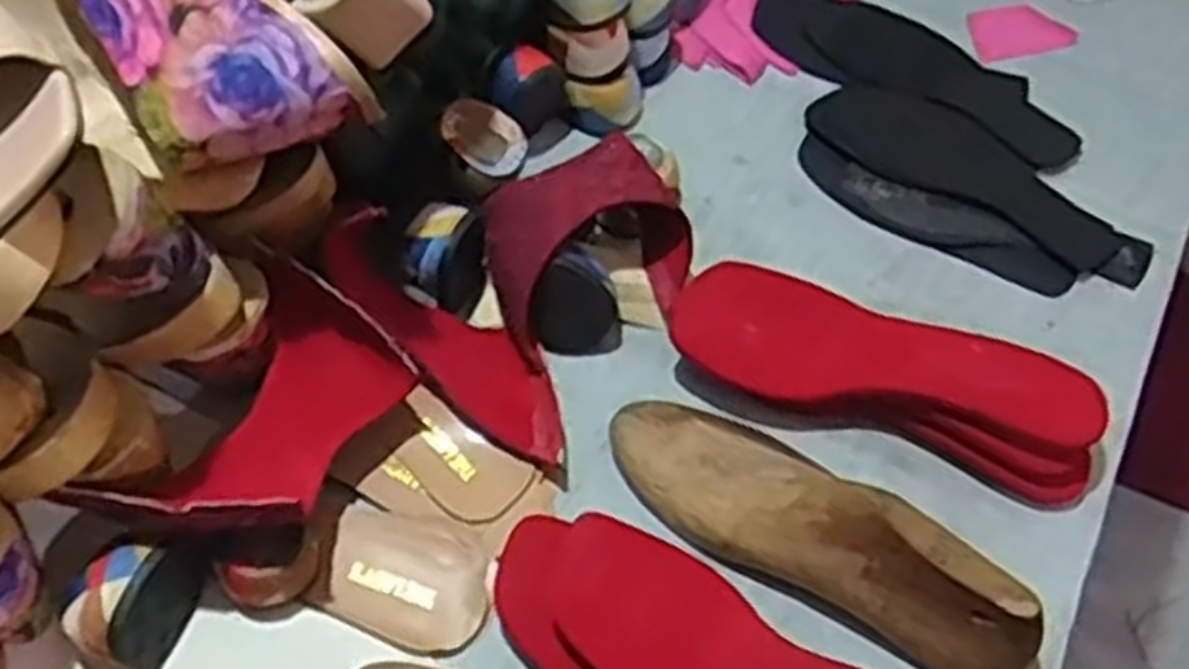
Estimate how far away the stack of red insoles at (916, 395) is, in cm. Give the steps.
Endpoints: (678, 294), (1096, 451)
True size: about 25.4 cm
Apparent size = sqrt((1096 - 678)^2 + (451 - 294)^2) = 447 px
Focal length: about 1150 px
Depth = focal length * true size / apparent size = 1150 * 25.4 / 447 = 65.3 cm
